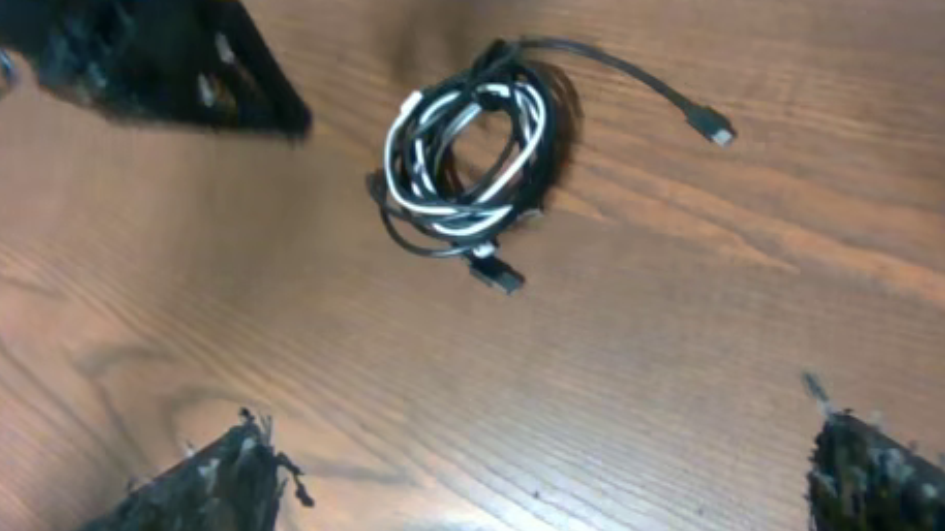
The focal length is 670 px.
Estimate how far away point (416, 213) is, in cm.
41.4
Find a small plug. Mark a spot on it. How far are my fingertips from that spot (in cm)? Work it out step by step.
Where the fingertips would meet: at (528, 484), depth ~ 9.5 cm
Small plug: at (708, 118), depth ~ 38.4 cm
Ahead = object depth - fingertip depth = 38.4 - 9.5 = 28.9 cm
Right of the fingertips ~ 10.2 cm
Down from the fingertips ~ -10.3 cm
Total distance = sqrt(ahead**2 + right**2 + down**2) = sqrt(28.9**2 + 10.2**2 + (-10.3)**2) = 32.3 cm
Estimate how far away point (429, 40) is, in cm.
48.1
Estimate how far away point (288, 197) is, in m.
0.49
